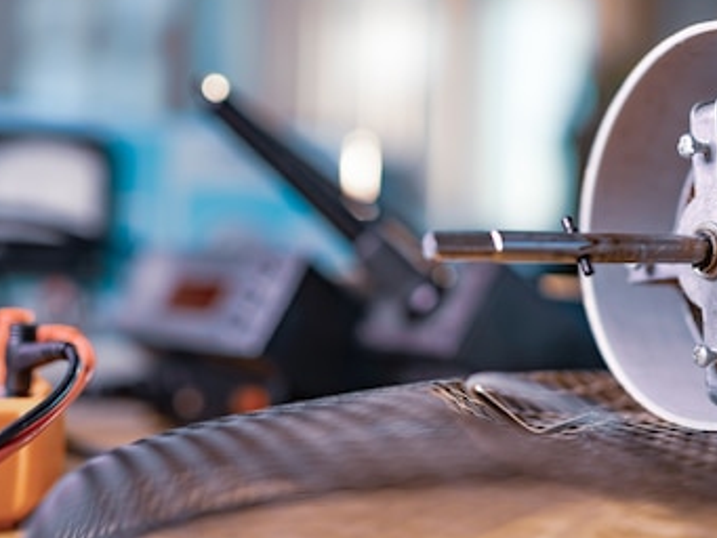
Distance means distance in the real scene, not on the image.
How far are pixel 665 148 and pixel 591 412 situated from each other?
0.30 feet

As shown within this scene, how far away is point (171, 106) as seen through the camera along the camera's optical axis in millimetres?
2407

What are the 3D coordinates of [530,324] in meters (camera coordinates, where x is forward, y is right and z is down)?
(0.56, 0.08, 0.03)

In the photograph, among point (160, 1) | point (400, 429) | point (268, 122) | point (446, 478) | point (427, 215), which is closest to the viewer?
point (400, 429)

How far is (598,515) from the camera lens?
477mm

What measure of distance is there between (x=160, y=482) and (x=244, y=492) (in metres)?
0.06

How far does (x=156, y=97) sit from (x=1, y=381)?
2021 millimetres

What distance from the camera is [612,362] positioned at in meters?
0.37

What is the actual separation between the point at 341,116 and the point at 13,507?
8.47ft

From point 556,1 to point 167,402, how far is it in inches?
116

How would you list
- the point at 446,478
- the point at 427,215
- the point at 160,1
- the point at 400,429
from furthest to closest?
1. the point at 427,215
2. the point at 160,1
3. the point at 446,478
4. the point at 400,429

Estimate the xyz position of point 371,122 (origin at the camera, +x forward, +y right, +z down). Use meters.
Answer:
(3.02, 0.03, -0.36)

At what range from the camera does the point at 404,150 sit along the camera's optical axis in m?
3.09

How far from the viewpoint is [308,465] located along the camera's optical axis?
366 mm

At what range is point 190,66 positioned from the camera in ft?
8.06

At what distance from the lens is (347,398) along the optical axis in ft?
1.24

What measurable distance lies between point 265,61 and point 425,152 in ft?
2.17

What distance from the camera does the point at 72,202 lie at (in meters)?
0.85

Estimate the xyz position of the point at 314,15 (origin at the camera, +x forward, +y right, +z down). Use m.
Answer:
(2.82, -0.10, -0.59)

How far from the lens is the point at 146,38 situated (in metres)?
2.46

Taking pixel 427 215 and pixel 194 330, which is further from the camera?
pixel 427 215

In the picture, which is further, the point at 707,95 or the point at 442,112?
the point at 442,112
